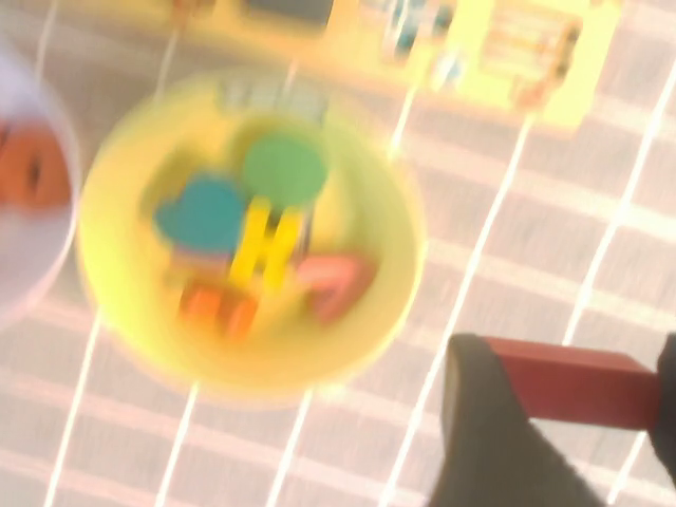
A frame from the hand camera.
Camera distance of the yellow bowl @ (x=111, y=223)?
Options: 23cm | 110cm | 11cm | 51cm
23cm

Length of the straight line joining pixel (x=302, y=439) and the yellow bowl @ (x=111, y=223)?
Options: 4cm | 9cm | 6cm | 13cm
13cm

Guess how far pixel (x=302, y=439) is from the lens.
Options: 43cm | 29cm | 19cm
29cm

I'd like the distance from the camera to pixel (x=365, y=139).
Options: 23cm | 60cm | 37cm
23cm

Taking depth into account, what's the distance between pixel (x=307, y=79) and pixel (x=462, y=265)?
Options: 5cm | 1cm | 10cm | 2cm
10cm

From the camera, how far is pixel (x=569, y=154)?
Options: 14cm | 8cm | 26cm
26cm

